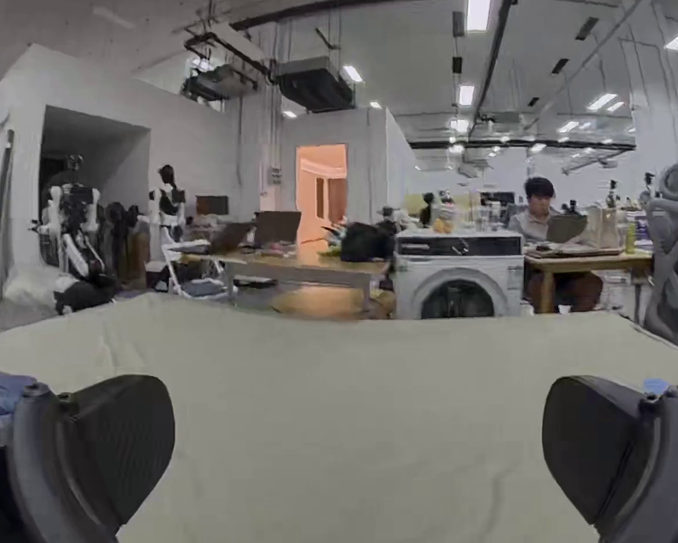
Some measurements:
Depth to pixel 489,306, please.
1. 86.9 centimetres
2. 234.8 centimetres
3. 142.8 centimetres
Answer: 3.
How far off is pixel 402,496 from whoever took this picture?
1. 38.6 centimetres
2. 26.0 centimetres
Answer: 1.
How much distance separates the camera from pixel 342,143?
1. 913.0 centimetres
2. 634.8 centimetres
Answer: 2.
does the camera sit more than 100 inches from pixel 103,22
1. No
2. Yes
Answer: 2.
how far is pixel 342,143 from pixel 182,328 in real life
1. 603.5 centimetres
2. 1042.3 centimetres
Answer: 1.
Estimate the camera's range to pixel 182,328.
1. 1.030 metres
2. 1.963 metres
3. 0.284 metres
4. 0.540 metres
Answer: 1.
